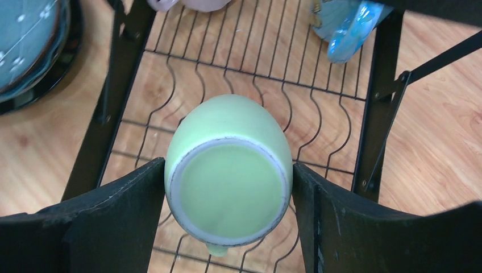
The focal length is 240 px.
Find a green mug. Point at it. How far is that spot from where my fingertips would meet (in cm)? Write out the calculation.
Where the fingertips would meet: at (228, 164), depth ≈ 14.9 cm
Green mug: at (228, 172), depth ≈ 11.2 cm
Forward = object depth - fingertip depth = 11.2 - 14.9 = -3.7 cm
Right of the fingertips ≈ 0.1 cm
Down from the fingertips ≈ -0.1 cm
Distance = √(forward² + right² + down²) = √((-3.7)² + 0.1² + (-0.1)²) = 3.7 cm
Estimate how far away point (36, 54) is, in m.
0.259
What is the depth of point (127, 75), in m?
0.267
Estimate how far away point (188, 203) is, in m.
0.115
